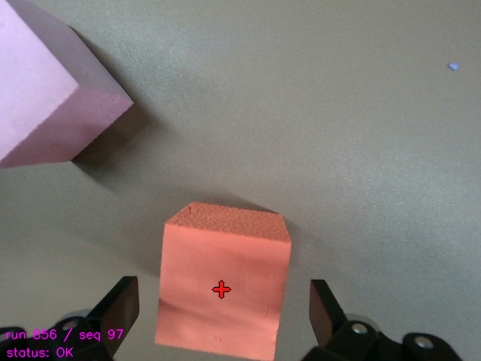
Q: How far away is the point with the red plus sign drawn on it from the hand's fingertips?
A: 30 millimetres
